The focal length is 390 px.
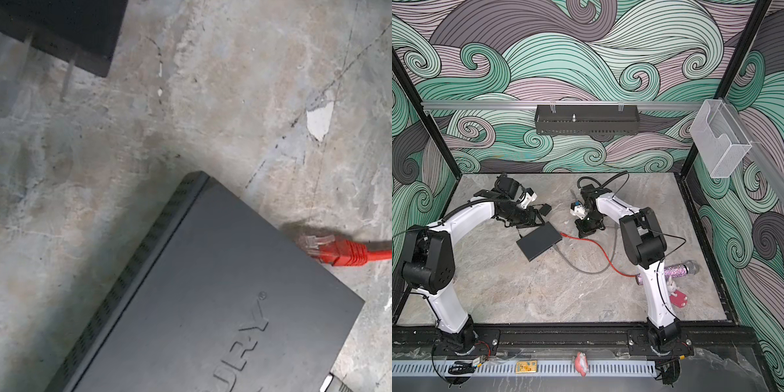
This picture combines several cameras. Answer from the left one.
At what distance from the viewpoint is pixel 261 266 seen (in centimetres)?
16.6

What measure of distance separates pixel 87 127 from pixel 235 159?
60 mm

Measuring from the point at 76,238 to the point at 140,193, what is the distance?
2.8 centimetres

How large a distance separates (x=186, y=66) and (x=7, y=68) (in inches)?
2.45

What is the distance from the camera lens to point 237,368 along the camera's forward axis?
0.164 metres

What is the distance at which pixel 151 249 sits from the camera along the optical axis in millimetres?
158

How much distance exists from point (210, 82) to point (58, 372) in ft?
0.415

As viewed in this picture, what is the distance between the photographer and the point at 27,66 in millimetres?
171

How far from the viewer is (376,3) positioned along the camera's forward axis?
0.214 metres

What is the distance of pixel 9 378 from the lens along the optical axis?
167mm

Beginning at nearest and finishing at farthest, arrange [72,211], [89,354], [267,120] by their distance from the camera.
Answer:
[89,354]
[72,211]
[267,120]

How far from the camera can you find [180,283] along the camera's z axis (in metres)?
0.157

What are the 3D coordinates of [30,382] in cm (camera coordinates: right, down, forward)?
(-6.0, 6.8, 16.8)

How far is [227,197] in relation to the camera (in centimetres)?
16.2

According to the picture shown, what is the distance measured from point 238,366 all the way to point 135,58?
126mm

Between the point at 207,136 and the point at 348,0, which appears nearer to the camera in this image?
the point at 207,136

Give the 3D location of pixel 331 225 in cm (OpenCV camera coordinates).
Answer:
(7.3, 1.5, 20.5)

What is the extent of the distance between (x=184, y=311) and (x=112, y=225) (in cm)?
4.5

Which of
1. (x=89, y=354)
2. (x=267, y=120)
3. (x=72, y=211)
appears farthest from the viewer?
(x=267, y=120)

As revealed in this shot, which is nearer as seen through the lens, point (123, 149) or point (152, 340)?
point (152, 340)

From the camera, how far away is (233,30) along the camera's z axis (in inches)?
7.53

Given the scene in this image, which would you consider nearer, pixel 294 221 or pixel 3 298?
pixel 3 298

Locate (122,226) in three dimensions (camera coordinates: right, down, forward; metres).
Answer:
(-0.028, 0.013, 0.178)
